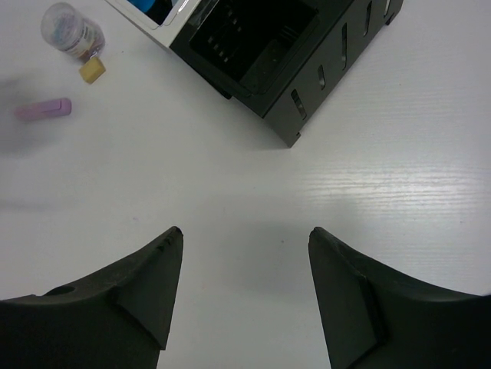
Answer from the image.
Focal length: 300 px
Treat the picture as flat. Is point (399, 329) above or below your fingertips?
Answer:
In the picture, point (399, 329) is below the fingertips.
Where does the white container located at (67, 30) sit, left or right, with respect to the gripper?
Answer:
I'm going with left.
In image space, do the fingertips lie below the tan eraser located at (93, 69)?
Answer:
Yes.
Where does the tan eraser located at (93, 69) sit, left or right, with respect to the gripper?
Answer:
I'm going with left.
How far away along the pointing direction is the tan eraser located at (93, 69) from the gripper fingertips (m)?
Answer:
Approximately 0.327 m.
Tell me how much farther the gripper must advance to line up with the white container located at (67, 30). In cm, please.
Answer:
33.5 cm more.
